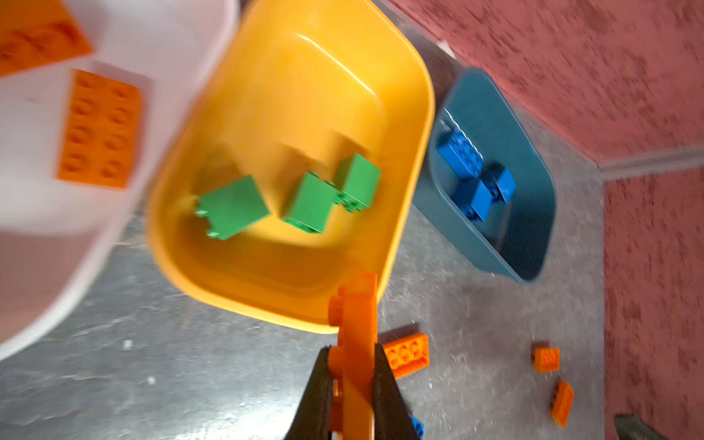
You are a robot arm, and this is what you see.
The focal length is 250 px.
- From this vantage point, how far off is the surface at x=634, y=420 (m)?
- approximately 0.225 m
- What is the Euclidean distance between the surface at x=138, y=359 and the surface at x=497, y=310 (m)?
- approximately 0.432 m
- Report the depth value at the surface at x=138, y=359. (Unit: m)
- approximately 0.172 m
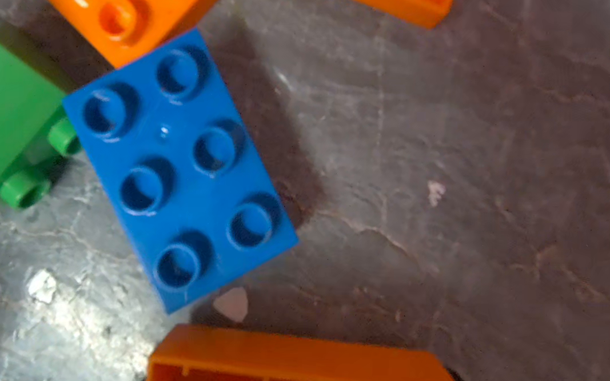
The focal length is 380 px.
- From this vantage point, how far off is the surface at x=187, y=207 (m)?
- approximately 0.080 m
- What is the Euclidean distance between the surface at x=454, y=215 and the surface at x=6, y=13 (m)?
- approximately 0.126 m
- Report the depth value at the surface at x=189, y=145. (Unit: m)
- approximately 0.076 m
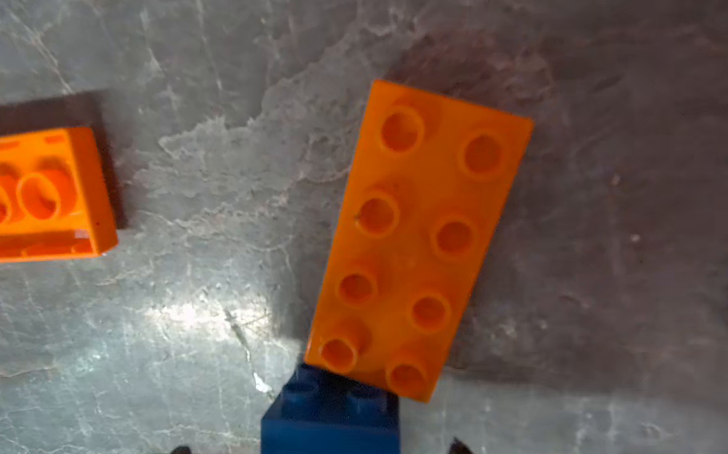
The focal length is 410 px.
- From this vantage point, how far off is the surface at x=418, y=227 (m)?
- approximately 0.089 m
- What is the Euclidean distance between the surface at x=428, y=343 and the surface at x=267, y=453 (m)?
- approximately 0.043 m
- Report the depth value at the surface at x=516, y=199. (Unit: m)
- approximately 0.106 m
